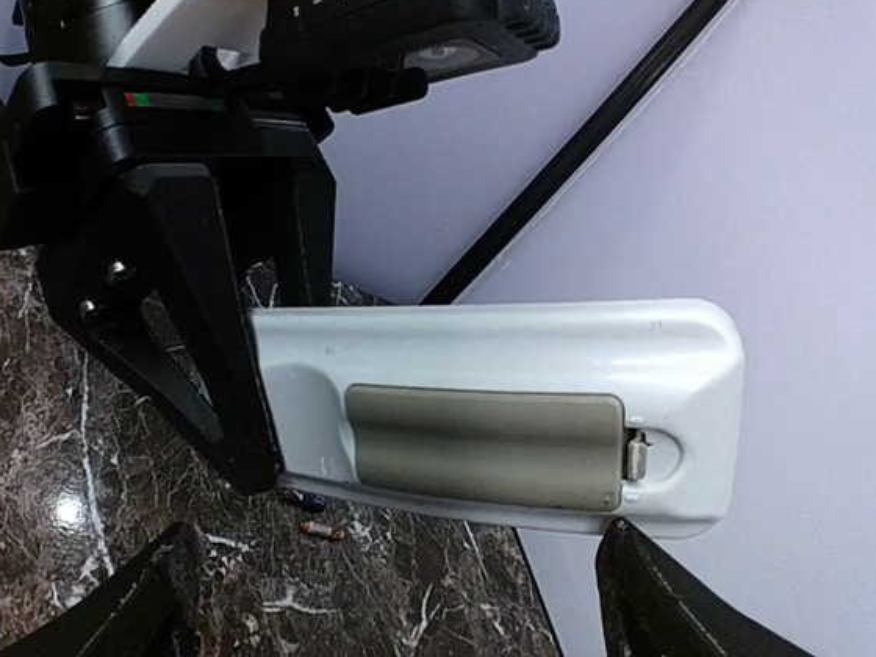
The remote control is placed, relative to the tiny battery, to the right in this shot.
toward the tiny battery, the camera-relative depth direction for the remote control: farther
Sliding the tiny battery over to the remote control would move it in the image in this vertical direction: up.
